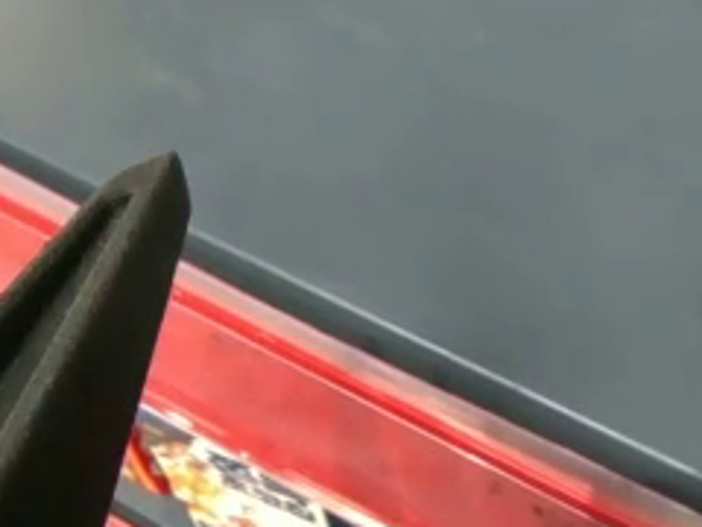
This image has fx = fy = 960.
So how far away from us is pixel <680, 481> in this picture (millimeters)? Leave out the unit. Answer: 189
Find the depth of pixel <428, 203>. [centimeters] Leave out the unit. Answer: 23.2
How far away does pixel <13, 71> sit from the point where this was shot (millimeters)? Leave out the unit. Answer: 266
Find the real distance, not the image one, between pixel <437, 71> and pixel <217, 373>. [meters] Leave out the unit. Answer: 0.098
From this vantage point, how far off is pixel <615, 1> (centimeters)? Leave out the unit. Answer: 27.1
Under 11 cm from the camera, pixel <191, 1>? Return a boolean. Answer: False
